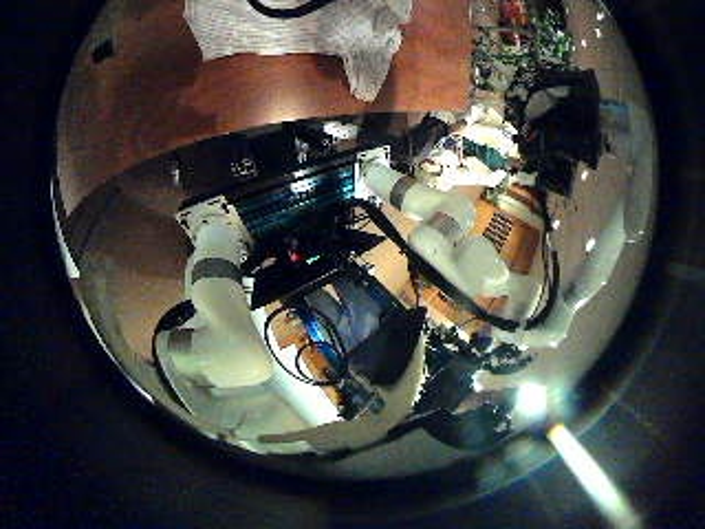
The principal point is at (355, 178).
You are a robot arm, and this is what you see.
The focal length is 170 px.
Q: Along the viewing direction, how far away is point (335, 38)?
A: 24.3 cm
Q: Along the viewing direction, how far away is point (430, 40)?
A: 37.5 cm
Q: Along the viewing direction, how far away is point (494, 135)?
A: 83.3 cm
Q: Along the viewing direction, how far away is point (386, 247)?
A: 247.7 cm
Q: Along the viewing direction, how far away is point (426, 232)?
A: 28.2 cm
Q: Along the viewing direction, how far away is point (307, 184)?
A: 41.1 cm
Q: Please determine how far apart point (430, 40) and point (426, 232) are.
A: 52.6 cm
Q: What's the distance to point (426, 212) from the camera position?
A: 34.7 cm
